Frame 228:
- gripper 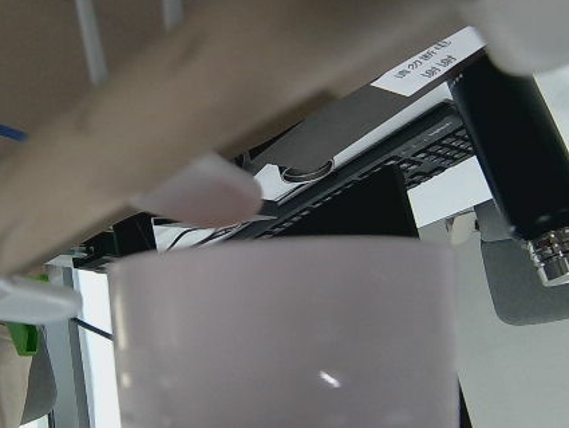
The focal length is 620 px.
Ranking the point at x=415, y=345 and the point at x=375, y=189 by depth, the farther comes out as the point at x=375, y=189.
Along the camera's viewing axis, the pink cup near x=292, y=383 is 113mm out.
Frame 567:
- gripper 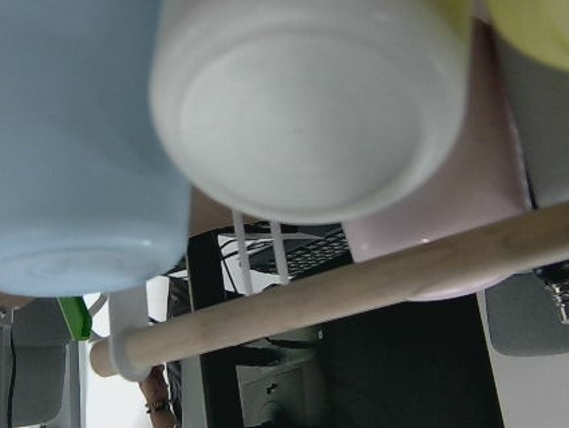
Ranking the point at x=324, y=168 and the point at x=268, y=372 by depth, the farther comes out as the point at x=268, y=372.
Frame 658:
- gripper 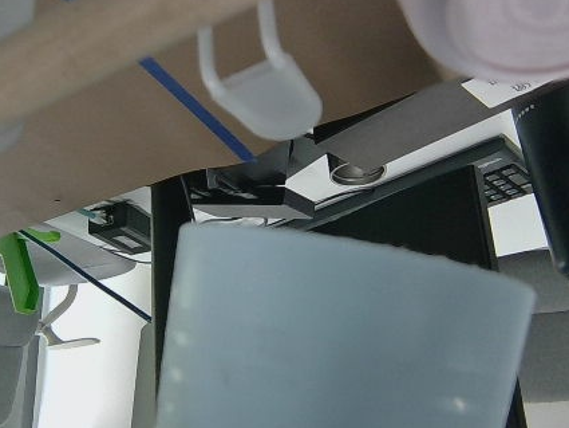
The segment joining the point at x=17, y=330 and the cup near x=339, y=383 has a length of 1963mm.
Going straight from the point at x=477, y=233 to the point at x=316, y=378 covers 355mm.
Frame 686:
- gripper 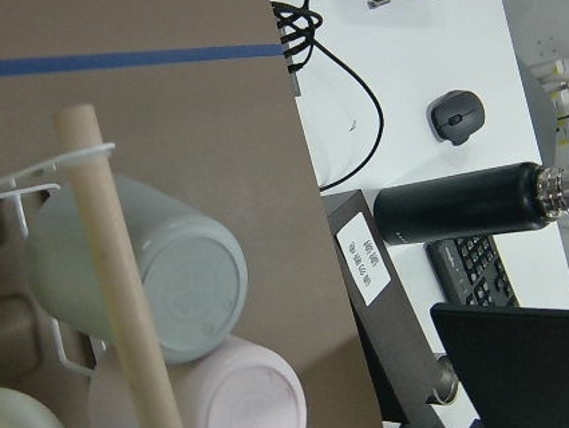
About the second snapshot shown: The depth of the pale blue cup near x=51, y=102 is 129mm.
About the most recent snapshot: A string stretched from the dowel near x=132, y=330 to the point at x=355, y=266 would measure 429mm.
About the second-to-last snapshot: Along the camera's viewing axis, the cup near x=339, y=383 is 105mm out.
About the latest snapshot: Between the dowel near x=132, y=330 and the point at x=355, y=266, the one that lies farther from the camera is the point at x=355, y=266.
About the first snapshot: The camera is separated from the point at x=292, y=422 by 114mm.
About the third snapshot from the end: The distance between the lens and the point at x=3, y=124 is 129mm.
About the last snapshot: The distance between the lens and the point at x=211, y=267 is 234mm.
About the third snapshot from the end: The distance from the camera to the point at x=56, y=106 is 129mm.
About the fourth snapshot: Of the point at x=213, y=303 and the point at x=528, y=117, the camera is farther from the point at x=528, y=117.
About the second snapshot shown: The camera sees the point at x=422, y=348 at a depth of 538mm.
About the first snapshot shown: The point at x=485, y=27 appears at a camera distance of 92mm.
